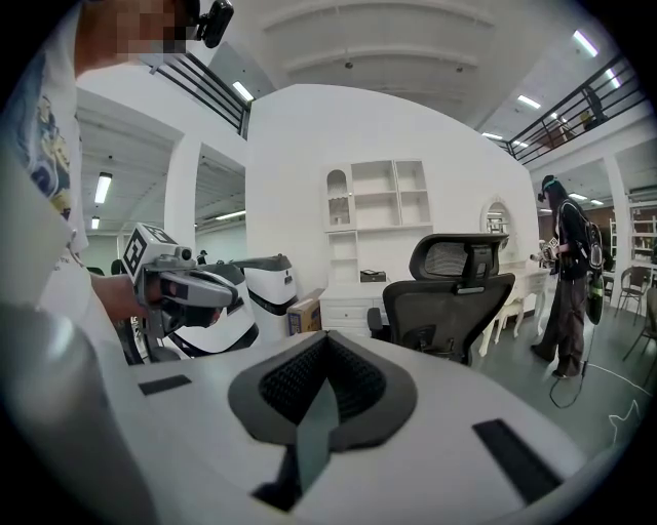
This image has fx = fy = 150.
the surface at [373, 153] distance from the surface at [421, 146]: 55 cm
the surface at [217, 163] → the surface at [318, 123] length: 140 cm
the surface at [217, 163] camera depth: 158 cm
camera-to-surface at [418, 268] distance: 45 cm
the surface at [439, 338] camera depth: 55 cm
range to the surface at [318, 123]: 153 cm
